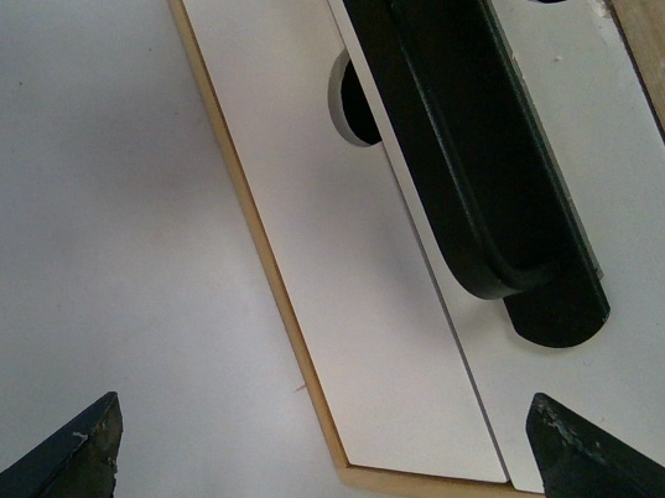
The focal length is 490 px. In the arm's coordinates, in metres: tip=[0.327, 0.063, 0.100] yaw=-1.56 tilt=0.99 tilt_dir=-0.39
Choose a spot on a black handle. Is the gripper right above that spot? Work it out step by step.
Black handle: pixel (486, 172)
Spot straight below the gripper: (113, 443)
Gap right in the picture ~ 0.054 m
Gap up in the picture ~ 0.069 m
Picture right, in the arm's axes = (cos(yaw), sin(yaw)) = (cos(-1.56), sin(-1.56)) = (0.011, -1.000)
Picture up, in the arm's axes = (-sin(yaw), cos(yaw)) = (1.000, 0.011)
Move = gap right * picture right + gap up * picture up = 0.054 * (0.011, -1.000) + 0.069 * (1.000, 0.011) = (0.070, -0.053) m
Target = tip + move = (0.327, 0.063) + (0.070, -0.053) = (0.397, 0.010) m
Length of the move = sqrt(0.070**2 + (-0.053)**2) = 0.088 m
Lined up (within 0.02 m)? 0.088 >= 0.02, so no
